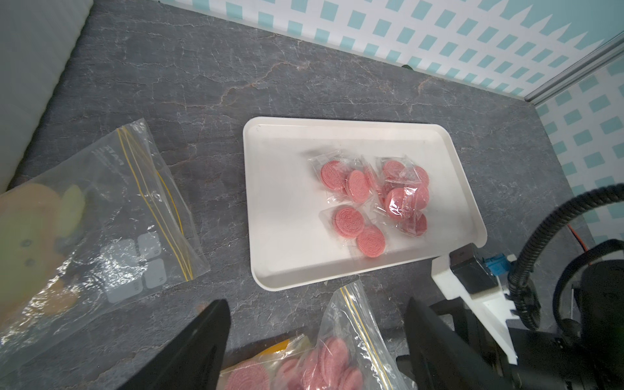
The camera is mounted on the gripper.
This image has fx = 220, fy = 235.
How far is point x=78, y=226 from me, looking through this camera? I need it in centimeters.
Roughly 23.9 cm from the viewpoint.
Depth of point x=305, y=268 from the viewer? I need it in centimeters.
About 28.9 cm from the camera.
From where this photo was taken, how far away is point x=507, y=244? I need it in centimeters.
Approximately 41.4 cm.
